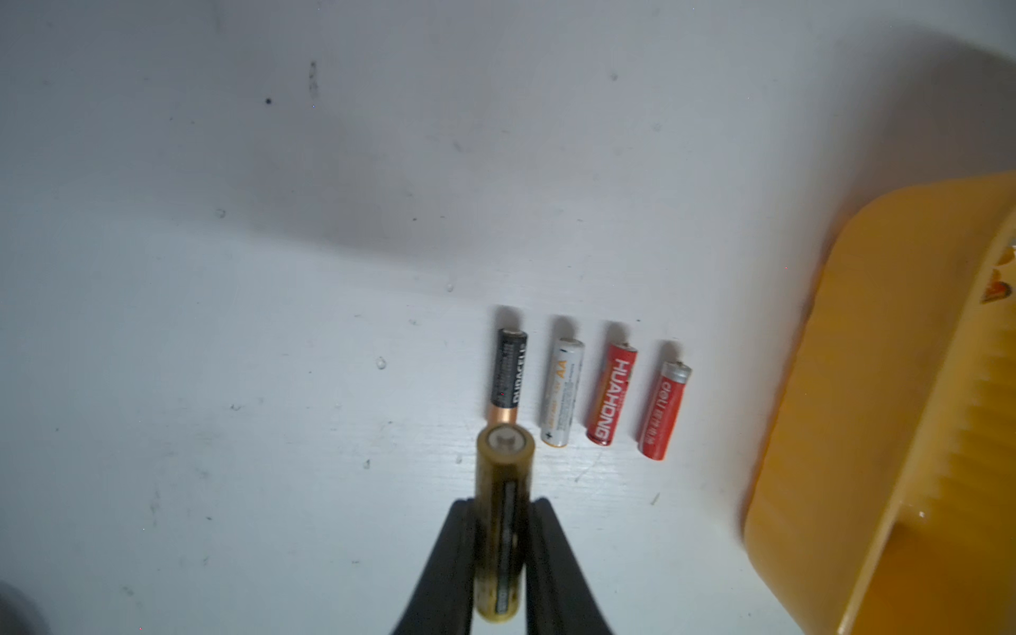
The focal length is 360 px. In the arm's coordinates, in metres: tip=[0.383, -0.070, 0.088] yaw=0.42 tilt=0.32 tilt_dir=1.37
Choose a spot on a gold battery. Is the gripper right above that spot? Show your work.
Gold battery: at (505, 479)
Where the gripper would land: (504, 513)
Gap right in the picture ≈ -0.002 m
Gap up in the picture ≈ 0.020 m
Picture right, in the arm's axes = (cos(yaw), sin(yaw)) = (cos(0.42), sin(0.42)) = (0.913, 0.408)
Picture up, in the arm's axes = (-sin(yaw), cos(yaw)) = (-0.408, 0.913)
Move = gap right × picture right + gap up × picture up = -0.002 × (0.913, 0.408) + 0.020 × (-0.408, 0.913) = (-0.010, 0.017) m
Target = tip + move = (0.383, -0.070) + (-0.010, 0.017) = (0.373, -0.053) m
Distance to move = √((-0.010)² + 0.017²) = 0.01972 m
Lined up (within 0.02 m)? 0.01972 < 0.02, so yes
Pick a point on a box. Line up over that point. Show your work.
Box: at (880, 384)
Where the gripper would land: (504, 513)
Gap right in the picture ≈ 0.174 m
Gap up in the picture ≈ 0.005 m
Picture right, in the arm's axes = (cos(yaw), sin(yaw)) = (cos(0.42), sin(0.42)) = (0.913, 0.408)
Picture up, in the arm's axes = (-sin(yaw), cos(yaw)) = (-0.408, 0.913)
Move = gap right × picture right + gap up × picture up = 0.174 × (0.913, 0.408) + 0.005 × (-0.408, 0.913) = (0.157, 0.076) m
Target = tip + move = (0.383, -0.070) + (0.157, 0.076) = (0.540, 0.006) m
Distance to move = √(0.157² + 0.076²) = 0.174 m
Lined up to begin with (within 0.02 m)? 0.174 ≥ 0.02, so no
